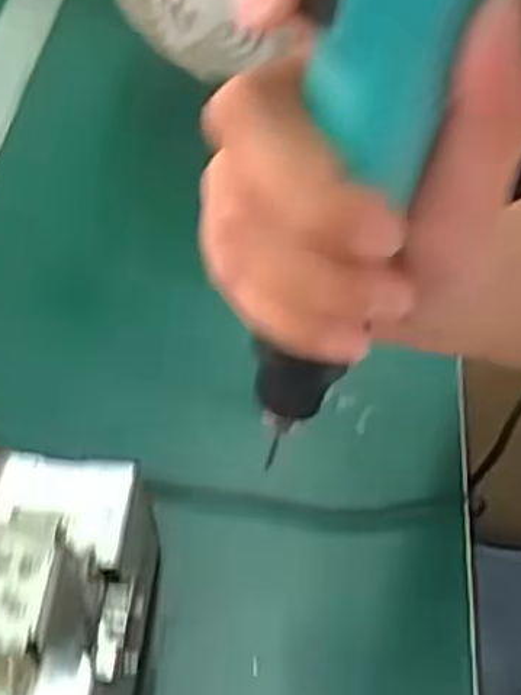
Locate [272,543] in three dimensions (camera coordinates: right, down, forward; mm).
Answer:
(6, 90, 434)

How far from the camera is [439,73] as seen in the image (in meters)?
0.19

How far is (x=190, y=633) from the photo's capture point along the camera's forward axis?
0.41 meters

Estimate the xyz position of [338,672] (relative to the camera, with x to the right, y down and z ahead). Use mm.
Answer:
(35, 139, 407)

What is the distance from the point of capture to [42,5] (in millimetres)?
682

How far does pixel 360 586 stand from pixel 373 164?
0.894 ft

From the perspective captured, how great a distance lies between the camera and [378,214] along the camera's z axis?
20.3 centimetres

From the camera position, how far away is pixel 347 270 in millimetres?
210

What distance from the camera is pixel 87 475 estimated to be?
0.37 meters

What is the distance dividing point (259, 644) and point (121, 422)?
0.14 m

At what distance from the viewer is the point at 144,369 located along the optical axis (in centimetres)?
49.2

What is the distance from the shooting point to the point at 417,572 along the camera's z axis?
0.43m

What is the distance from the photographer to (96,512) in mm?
364

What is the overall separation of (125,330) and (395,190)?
311mm

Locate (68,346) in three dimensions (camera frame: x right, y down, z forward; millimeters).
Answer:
(-101, -3, 483)

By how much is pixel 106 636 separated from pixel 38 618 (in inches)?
1.26

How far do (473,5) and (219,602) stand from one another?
306 mm

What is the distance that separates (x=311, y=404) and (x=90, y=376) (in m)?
0.25

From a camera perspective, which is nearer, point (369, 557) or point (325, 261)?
point (325, 261)
